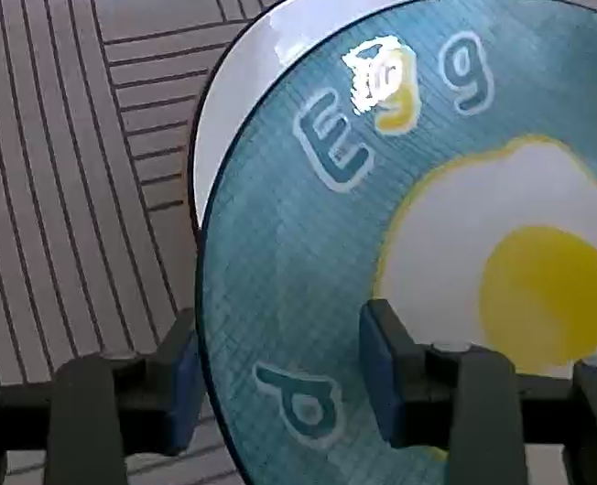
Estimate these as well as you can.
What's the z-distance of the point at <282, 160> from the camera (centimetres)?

roughly 17.6cm

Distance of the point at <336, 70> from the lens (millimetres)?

roughly 186mm

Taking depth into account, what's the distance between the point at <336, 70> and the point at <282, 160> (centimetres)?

roughly 3.2cm

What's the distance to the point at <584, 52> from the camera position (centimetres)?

roughly 20.7cm

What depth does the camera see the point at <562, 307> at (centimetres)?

roughly 19.2cm

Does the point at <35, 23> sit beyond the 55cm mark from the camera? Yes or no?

no

